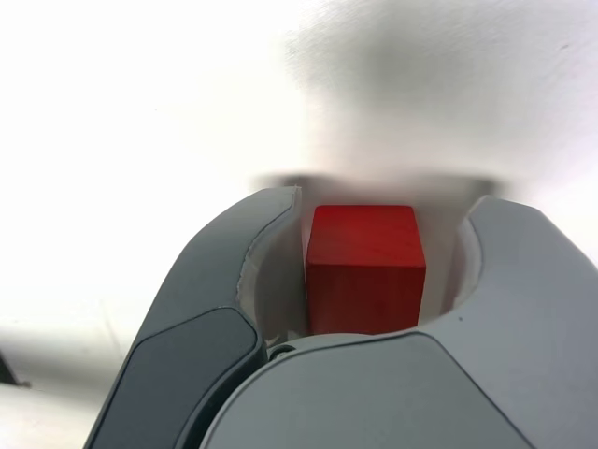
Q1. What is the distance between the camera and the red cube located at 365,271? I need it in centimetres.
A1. 11.5 cm

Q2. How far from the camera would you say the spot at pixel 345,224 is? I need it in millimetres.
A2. 136 mm

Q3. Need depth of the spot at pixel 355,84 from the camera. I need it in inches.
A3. 5.0 in

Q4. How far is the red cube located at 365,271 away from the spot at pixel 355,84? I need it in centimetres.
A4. 6.5 cm

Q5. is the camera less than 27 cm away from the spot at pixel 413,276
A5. Yes

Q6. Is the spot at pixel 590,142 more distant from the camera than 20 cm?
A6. No

